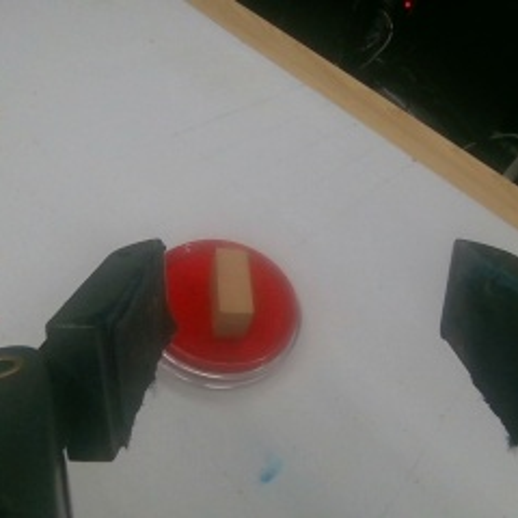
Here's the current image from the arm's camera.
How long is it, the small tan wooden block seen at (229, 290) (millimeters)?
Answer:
It comes to about 39 mm.
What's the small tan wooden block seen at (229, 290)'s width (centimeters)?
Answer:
Best guess: 1.5 cm.
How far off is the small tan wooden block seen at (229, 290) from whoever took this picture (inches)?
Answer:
About 8.1 in from the camera.
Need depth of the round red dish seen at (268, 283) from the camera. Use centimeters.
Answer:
About 24.0 cm from the camera.
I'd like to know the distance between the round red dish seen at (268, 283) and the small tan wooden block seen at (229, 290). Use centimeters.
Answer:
Somewhere around 3.9 cm.
